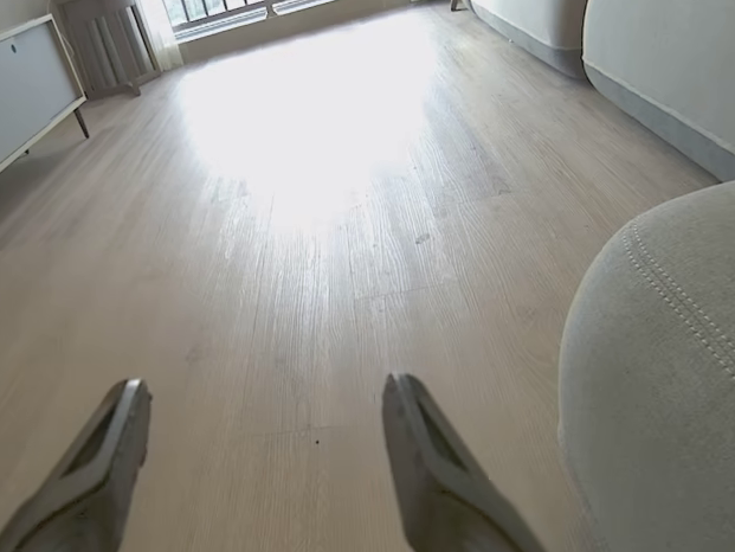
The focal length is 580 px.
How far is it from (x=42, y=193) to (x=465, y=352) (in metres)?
1.714

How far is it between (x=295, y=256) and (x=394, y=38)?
182.5 centimetres

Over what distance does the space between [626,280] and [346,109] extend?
5.458 feet

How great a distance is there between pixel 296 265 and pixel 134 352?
36.3cm

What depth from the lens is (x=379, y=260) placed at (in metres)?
1.135

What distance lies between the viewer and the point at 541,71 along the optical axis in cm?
186.4

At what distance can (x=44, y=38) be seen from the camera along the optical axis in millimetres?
2150

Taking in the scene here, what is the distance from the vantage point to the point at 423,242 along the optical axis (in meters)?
1.167

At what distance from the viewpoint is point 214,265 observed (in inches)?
48.87

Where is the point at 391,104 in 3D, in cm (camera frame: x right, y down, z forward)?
(6.9, -54.1, 191.8)

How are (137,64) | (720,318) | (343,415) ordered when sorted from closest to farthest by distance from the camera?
(720,318)
(343,415)
(137,64)

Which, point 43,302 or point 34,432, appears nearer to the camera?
point 34,432

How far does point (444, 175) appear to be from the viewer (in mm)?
1387

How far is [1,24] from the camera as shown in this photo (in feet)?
8.055

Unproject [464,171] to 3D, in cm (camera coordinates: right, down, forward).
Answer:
(21.2, -23.5, 138.7)

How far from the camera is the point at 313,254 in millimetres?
1209

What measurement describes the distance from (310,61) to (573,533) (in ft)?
8.212

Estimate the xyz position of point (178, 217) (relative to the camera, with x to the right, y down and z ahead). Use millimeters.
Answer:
(-499, -156, 1497)

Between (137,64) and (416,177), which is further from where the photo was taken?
(137,64)

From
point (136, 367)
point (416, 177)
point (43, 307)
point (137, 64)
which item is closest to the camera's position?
point (136, 367)

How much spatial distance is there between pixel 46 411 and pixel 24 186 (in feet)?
4.893

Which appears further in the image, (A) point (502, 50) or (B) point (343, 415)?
(A) point (502, 50)

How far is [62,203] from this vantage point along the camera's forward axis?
5.890 feet
